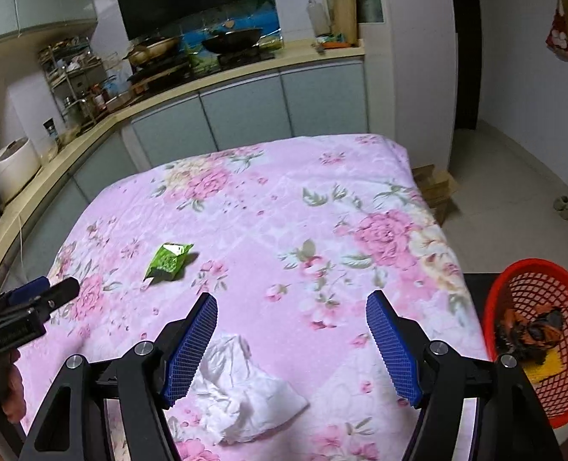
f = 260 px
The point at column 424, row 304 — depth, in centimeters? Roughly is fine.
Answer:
approx. 20 centimeters
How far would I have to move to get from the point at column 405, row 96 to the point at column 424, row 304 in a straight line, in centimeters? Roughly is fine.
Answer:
approx. 92 centimeters
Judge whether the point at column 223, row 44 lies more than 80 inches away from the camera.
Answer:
no
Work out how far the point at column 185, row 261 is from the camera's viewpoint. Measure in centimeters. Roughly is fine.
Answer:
approx. 31 centimeters
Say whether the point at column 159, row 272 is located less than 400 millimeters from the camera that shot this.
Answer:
yes
